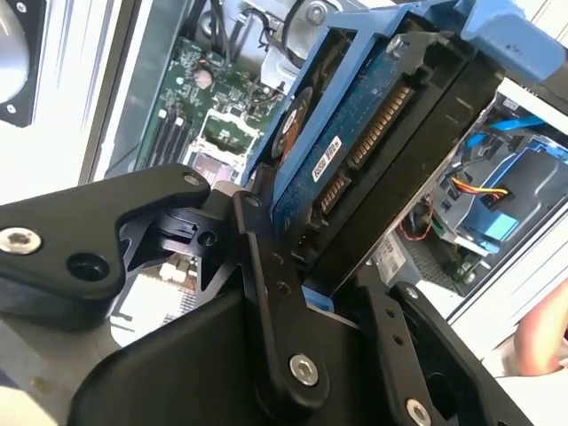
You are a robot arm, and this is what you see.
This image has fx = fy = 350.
1. Now determine: the spot at pixel (x=205, y=343) or the disk near (x=373, y=151), which is farther from the camera?
The disk near (x=373, y=151)
2. Tell me the distance from the camera to the spot at pixel (x=343, y=209).
10.1 centimetres
3. What is the depth value of the spot at pixel (x=106, y=298)?
6.3 centimetres
4. Depth to the spot at pixel (x=267, y=400), please.
6.2 centimetres
5. Tell me which of the spot at pixel (x=14, y=106) and the spot at pixel (x=359, y=150) is more distant from the lens.
The spot at pixel (x=14, y=106)
6. Camera-to-spot at pixel (x=435, y=247) range?
44.2 centimetres
